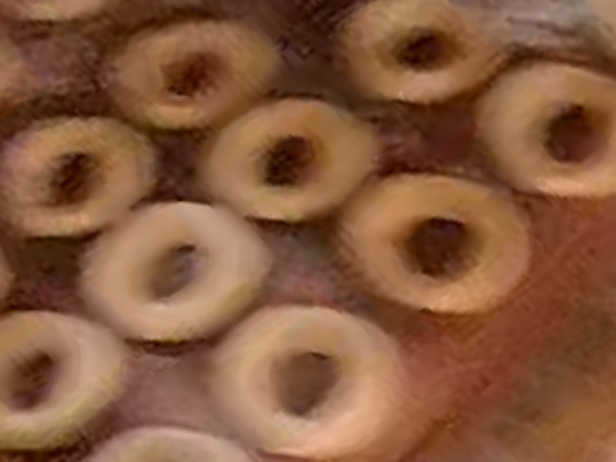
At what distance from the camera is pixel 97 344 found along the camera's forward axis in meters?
0.65

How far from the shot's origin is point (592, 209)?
66.3 cm

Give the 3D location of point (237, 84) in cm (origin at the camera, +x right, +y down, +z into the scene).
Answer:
(-4.0, -8.3, 72.3)

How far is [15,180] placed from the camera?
710 millimetres

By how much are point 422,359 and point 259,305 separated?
0.09m

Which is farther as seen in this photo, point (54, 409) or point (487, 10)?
point (487, 10)

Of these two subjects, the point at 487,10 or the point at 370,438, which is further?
the point at 487,10

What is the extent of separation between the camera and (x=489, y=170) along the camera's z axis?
0.67 meters

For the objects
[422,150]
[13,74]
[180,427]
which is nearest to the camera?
[180,427]

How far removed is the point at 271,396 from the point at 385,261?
0.306ft

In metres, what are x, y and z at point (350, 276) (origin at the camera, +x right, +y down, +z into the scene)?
(0.022, 0.023, 0.642)

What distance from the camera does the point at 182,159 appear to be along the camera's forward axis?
2.289 ft

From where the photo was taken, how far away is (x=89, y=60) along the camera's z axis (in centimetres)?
74.9

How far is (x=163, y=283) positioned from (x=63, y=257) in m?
0.06

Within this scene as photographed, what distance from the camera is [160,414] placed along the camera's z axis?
612 millimetres

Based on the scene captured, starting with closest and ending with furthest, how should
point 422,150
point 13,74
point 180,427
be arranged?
point 180,427, point 422,150, point 13,74

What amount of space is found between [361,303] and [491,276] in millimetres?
68

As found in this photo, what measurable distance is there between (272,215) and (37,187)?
0.459 ft

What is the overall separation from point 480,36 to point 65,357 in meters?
0.29

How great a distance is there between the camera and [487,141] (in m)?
0.67

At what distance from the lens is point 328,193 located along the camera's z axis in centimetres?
66.6

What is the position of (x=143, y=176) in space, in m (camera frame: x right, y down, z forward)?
(-0.090, -0.030, 0.699)

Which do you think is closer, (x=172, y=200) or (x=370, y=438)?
(x=370, y=438)
